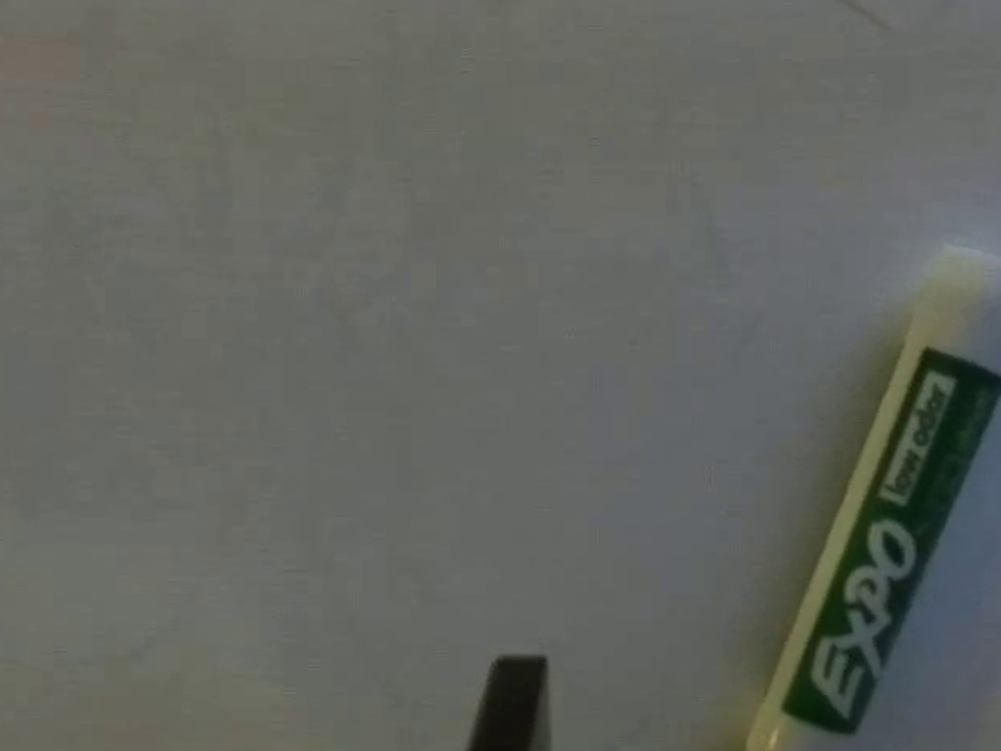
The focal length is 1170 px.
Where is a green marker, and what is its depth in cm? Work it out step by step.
Position in the image: (939, 396)
Opposite edges: (813, 572), (906, 609)
Size in pixels = sqrt((906 - 813)**2 + (609 - 572)**2) = 100 px
Real size ~ 1.7 cm
Distance from the camera = focal length * real size / size in pixels = 1170 * 1.7 / 100 = 19.9 cm
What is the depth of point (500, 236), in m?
0.204
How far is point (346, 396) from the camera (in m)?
0.207
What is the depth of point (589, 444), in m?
0.209
